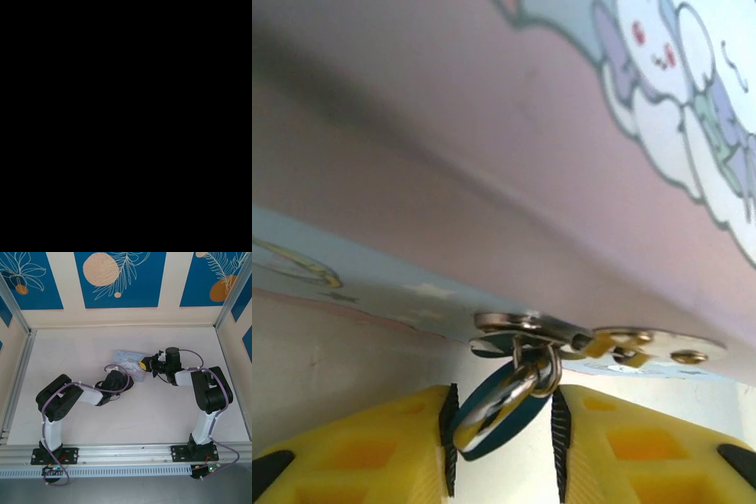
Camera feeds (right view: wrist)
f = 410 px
In gripper coordinates, how is the pale blue cartoon tin at pixel (582, 158) offset from the fingertips (cm)? Positive means right and down and forward. -> [0.6, -6.3, -3.1]
In which direction and by how much should the end effector translate sideways to align with the small teal padlock at pixel (489, 421) (cm)? Use signs: + is right. -> -0.3
